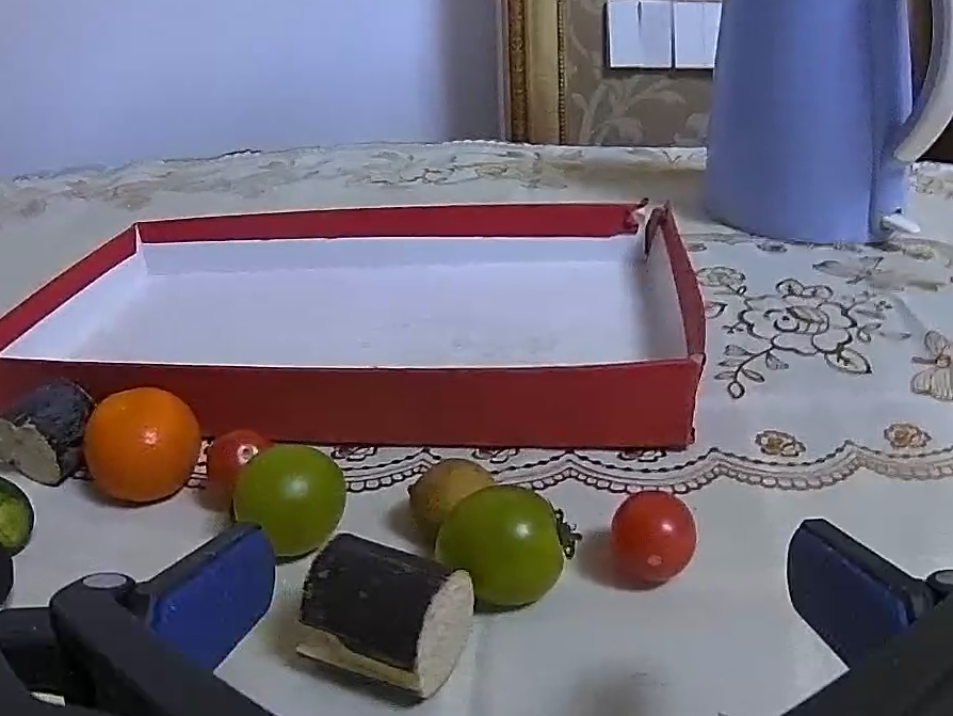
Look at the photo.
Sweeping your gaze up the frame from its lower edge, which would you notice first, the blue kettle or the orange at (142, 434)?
The orange.
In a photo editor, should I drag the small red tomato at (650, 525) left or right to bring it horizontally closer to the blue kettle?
Right.
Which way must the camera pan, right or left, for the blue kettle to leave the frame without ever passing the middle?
Left.
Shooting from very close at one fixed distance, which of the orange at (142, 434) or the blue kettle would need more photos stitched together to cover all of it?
The blue kettle.
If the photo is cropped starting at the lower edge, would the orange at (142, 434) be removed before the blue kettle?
Yes.
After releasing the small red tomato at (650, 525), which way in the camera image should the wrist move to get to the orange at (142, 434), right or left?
Left.
